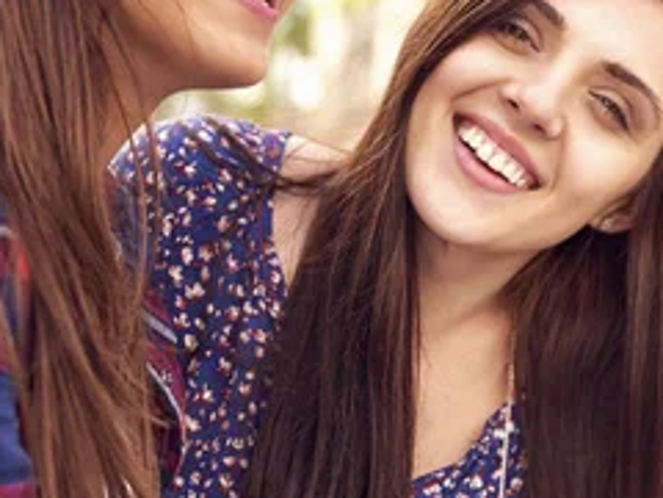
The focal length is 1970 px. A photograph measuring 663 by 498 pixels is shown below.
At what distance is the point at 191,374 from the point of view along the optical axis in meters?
2.41

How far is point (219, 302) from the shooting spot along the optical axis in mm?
2435

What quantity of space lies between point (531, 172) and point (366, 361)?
1.04ft

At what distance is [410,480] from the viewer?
2453 mm

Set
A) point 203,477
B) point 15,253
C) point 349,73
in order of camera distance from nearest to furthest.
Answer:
point 15,253 < point 203,477 < point 349,73

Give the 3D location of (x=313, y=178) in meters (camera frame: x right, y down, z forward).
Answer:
(-0.02, -0.09, 2.62)

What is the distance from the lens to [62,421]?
1.66 m

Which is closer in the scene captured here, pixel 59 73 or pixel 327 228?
pixel 59 73

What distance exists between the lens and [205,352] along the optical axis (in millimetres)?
2430

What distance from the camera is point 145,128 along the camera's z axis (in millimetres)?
2067

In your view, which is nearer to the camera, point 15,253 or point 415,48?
point 15,253

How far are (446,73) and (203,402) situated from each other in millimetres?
535

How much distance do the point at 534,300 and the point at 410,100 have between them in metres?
0.33

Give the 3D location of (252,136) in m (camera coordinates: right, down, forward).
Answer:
(-0.10, -0.15, 2.65)

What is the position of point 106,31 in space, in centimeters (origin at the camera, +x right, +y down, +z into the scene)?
(-21, -20, 185)

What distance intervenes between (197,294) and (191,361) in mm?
81

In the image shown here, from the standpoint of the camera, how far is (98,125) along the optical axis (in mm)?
1835

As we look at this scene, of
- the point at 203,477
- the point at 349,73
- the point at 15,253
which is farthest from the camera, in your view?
the point at 349,73

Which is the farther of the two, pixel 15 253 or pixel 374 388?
pixel 374 388

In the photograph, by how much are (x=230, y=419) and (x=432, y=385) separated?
0.32m

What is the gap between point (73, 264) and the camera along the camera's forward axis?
5.54 ft

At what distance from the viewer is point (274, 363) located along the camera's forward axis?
7.97 feet

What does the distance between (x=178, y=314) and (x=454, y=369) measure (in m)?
0.41
